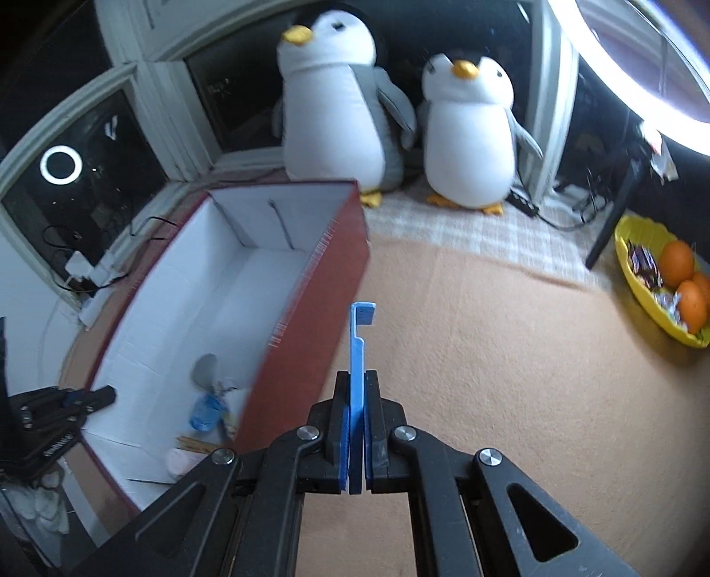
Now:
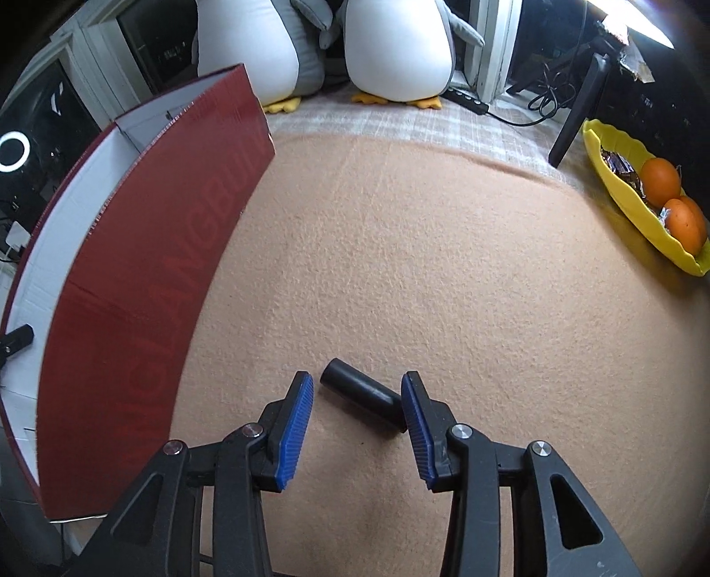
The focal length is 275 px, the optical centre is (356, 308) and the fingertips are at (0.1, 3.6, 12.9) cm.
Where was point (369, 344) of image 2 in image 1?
[456, 428]
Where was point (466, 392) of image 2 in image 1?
[516, 458]
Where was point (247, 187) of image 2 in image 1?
[353, 289]
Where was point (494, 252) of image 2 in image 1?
[540, 358]
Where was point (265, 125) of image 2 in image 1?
[365, 232]
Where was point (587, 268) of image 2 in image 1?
[607, 362]
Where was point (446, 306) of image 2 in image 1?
[507, 401]
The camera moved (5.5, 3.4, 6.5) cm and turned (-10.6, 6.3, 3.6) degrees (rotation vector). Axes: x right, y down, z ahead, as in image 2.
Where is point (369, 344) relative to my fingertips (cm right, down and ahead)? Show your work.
Same point in image 1: (456, 428)
Lens distortion: too large to triangulate
Estimated depth ≈ 15.3 cm
Right of the camera = (x − centre x) × depth ÷ focal length = (369 − 356) × 15.3 ÷ 275 = 0.7 cm
Down from the camera = (y − centre y) × depth ÷ focal length = (344 − 308) × 15.3 ÷ 275 = 2.0 cm
Offset = (right, down, depth) − fingertips = (0.7, 2.0, 15.3) − (0.1, 3.6, 12.9) = (0.6, -1.6, 2.4) cm
Would the fingertips close on that exact spot? no
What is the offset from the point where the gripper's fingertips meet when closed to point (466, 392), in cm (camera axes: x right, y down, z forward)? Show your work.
Same point in image 1: (516, 458)
Lens distortion: too large to triangulate
Estimated depth ≈ 13.9 cm
Right of the camera ≈ 6.1 cm
Down from the camera ≈ 4.7 cm
Offset = (right, down, depth) − fingertips = (6.1, 4.7, 13.9) − (0.1, 3.6, 12.9) = (6.0, 1.1, 1.0) cm
Would the fingertips close on that exact spot? no
